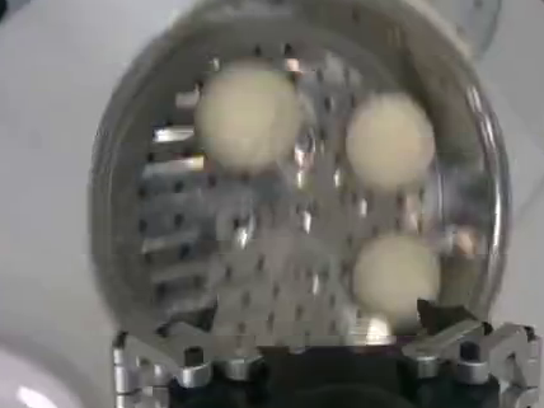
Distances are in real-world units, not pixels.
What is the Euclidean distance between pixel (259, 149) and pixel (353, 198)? Approximately 102 millimeters.
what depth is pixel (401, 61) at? Approximately 329 millimeters.
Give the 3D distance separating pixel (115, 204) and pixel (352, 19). Approximately 212 millimeters.
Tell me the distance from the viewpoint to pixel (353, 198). Approximately 347 millimeters.
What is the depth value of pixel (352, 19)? Approximately 307 millimeters.
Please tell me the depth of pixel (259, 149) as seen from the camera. Approximately 287 millimeters.
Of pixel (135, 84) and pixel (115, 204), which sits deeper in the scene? Pixel (115, 204).
